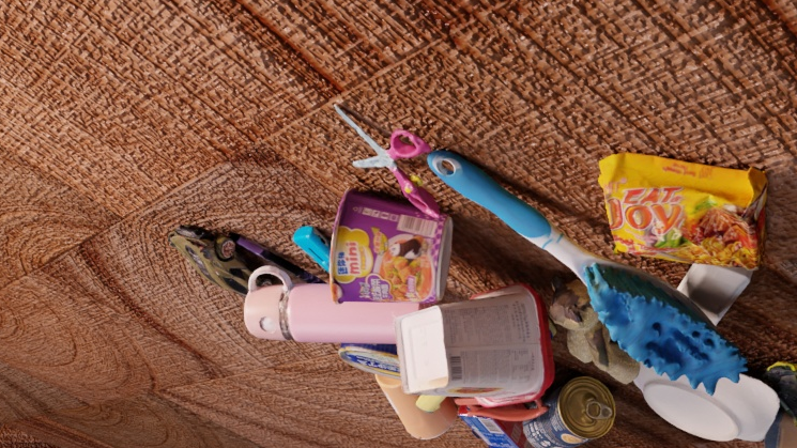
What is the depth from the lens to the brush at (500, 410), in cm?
118.8
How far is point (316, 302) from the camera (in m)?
1.035
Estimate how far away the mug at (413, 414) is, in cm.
129.0
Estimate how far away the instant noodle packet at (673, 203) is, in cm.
77.1
